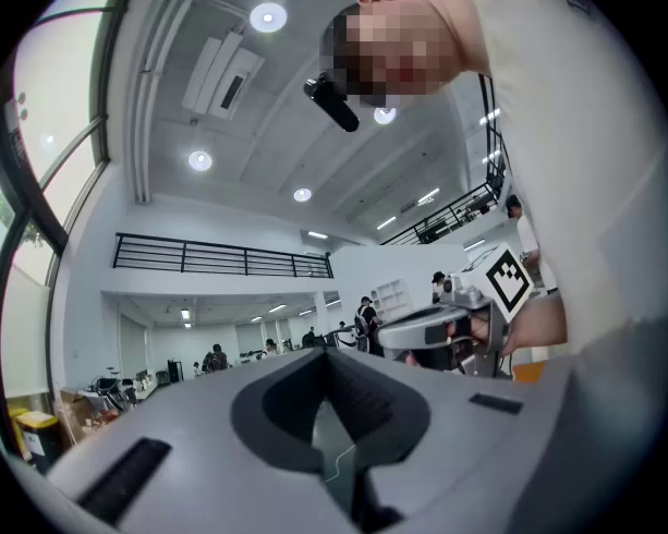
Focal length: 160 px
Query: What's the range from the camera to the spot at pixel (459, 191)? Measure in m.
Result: 7.00
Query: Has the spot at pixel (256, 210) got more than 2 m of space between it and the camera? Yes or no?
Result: Yes.
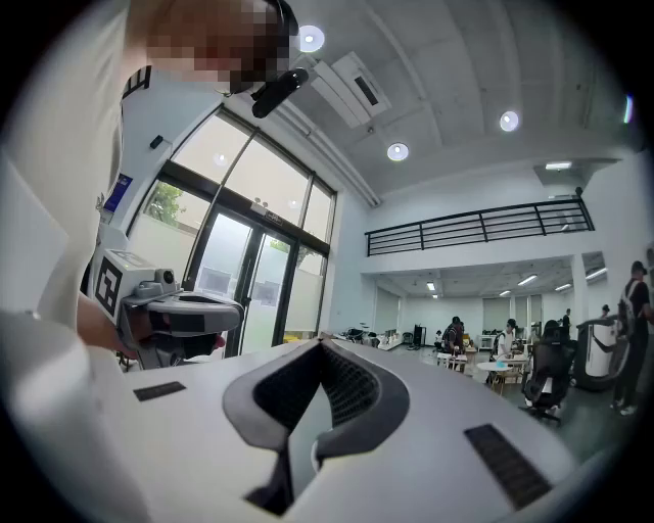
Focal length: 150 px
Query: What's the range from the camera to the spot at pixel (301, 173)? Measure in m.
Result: 3.42
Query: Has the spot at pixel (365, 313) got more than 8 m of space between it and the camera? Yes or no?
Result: No.
